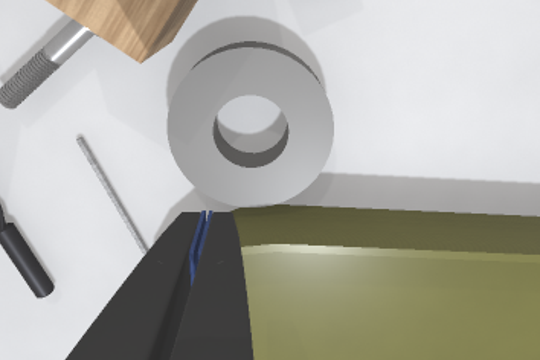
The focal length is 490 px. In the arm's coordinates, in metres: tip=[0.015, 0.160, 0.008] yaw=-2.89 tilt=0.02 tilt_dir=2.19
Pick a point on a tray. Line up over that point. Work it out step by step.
Tray: at (456, 331)
Going straight down, the gripper lands at: (233, 117)
Error right in the image ≈ 0.120 m
Error up in the image ≈ -0.119 m
Image right, in the arm's axes = (cos(yaw), sin(yaw)) = (cos(-2.89), sin(-2.89)) = (-0.969, -0.249)
Image up, in the arm's axes = (-sin(yaw), cos(yaw)) = (0.249, -0.969)
Move = error right × image right + error up × image up = 0.120 × (-0.969, -0.249) + (-0.119) × (0.249, -0.969) = (-0.146, 0.085) m
Target = tip + move = (0.015, 0.160) + (-0.146, 0.085) = (-0.131, 0.245) m
Length of the move = √((-0.146)² + 0.085²) = 0.169 m
Lined up before the move (within 0.02 m)? 0.169 ≥ 0.02, so no
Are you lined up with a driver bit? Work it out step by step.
Driver bit: at (112, 194)
Going straight down, the gripper lands at: (233, 117)
Error right in the image ≈ -0.058 m
Error up in the image ≈ -0.038 m
Image right, in the arm's axes = (cos(yaw), sin(yaw)) = (cos(-2.89), sin(-2.89)) = (-0.969, -0.249)
Image up, in the arm's axes = (-sin(yaw), cos(yaw)) = (0.249, -0.969)
Move = error right × image right + error up × image up = -0.058 × (-0.969, -0.249) + (-0.038) × (0.249, -0.969) = (0.047, 0.051) m
Target = tip + move = (0.015, 0.160) + (0.047, 0.051) = (0.062, 0.211) m
Length of the move = √(0.047² + 0.051²) = 0.069 m
Lined up (within 0.02 m)? 0.069 ≥ 0.02, so no
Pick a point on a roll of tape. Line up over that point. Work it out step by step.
Roll of tape: at (231, 163)
Going straight down, the gripper lands at: (233, 117)
Error right in the image ≈ 0.000 m
Error up in the image ≈ -0.016 m
Image right, in the arm's axes = (cos(yaw), sin(yaw)) = (cos(-2.89), sin(-2.89)) = (-0.969, -0.249)
Image up, in the arm's axes = (-sin(yaw), cos(yaw)) = (0.249, -0.969)
Move = error right × image right + error up × image up = 0.000 × (-0.969, -0.249) + (-0.016) × (0.249, -0.969) = (-0.004, 0.016) m
Target = tip + move = (0.015, 0.160) + (-0.004, 0.016) = (0.011, 0.176) m
Length of the move = √((-0.004)² + 0.016²) = 0.016 m
Lined up before the move (within 0.02 m)? 0.016 < 0.02, so yes
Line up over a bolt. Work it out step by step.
Bolt: at (43, 64)
Going straight down, the gripper lands at: (233, 117)
Error right in the image ≈ -0.076 m
Error up in the image ≈ 0.025 m
Image right, in the arm's axes = (cos(yaw), sin(yaw)) = (cos(-2.89), sin(-2.89)) = (-0.969, -0.249)
Image up, in the arm's axes = (-sin(yaw), cos(yaw)) = (0.249, -0.969)
Move = error right × image right + error up × image up = -0.076 × (-0.969, -0.249) + 0.025 × (0.249, -0.969) = (0.080, -0.005) m
Target = tip + move = (0.015, 0.160) + (0.080, -0.005) = (0.095, 0.155) m
Length of the move = √(0.080² + (-0.005)²) = 0.080 m
Lined up before the move (within 0.02 m)? 0.080 ≥ 0.02, so no
